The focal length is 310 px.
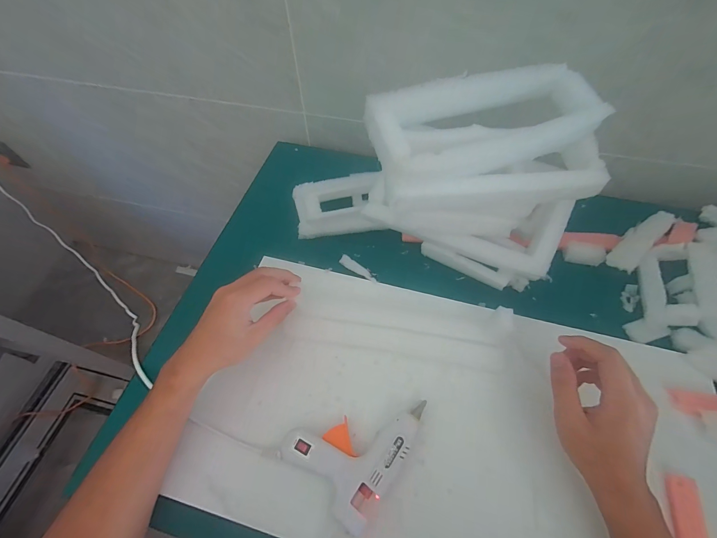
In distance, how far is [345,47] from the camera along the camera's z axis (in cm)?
49.1

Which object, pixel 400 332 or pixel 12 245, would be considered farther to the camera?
pixel 12 245

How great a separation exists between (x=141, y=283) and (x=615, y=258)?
5.399ft

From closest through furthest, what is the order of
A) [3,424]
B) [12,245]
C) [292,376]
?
[292,376]
[3,424]
[12,245]

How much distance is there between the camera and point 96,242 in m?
1.22

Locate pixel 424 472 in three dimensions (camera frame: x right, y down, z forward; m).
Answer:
(0.071, 0.219, 0.331)

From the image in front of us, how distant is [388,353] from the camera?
0.39 m

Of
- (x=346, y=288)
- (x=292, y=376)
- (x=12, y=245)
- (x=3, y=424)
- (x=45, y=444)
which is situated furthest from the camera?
(x=12, y=245)

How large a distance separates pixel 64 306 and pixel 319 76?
150.3 cm

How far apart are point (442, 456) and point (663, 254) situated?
16.61 inches

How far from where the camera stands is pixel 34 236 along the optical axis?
126.1 cm

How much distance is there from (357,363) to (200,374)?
177mm

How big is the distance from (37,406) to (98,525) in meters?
1.15

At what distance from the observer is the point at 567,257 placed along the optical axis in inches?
18.36

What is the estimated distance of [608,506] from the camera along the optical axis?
0.26m

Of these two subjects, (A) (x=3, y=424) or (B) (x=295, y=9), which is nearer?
(B) (x=295, y=9)

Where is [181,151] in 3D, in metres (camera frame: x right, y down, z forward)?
(-0.446, -0.294, 0.773)

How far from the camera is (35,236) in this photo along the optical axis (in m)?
1.26

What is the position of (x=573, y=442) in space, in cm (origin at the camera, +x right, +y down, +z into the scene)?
(19.3, 15.6, 27.6)

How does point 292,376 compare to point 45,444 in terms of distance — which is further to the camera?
point 45,444

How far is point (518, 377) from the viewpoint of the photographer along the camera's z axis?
1.198 feet

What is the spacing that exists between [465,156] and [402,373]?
0.840ft

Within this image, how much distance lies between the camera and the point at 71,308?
133.0 cm
